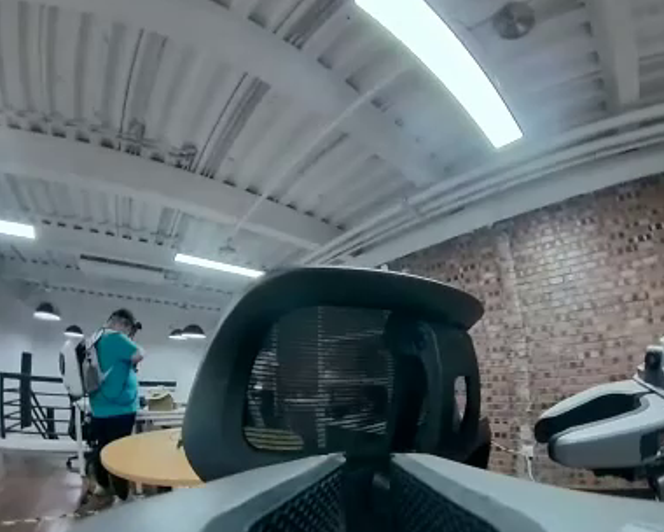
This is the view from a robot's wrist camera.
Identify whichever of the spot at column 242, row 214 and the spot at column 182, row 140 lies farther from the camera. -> spot at column 242, row 214
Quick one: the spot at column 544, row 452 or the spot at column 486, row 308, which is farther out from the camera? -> spot at column 486, row 308
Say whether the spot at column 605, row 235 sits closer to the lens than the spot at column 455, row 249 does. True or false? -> True
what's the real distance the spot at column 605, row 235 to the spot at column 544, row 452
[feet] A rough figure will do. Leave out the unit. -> 6
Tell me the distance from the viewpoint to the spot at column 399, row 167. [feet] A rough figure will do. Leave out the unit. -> 7
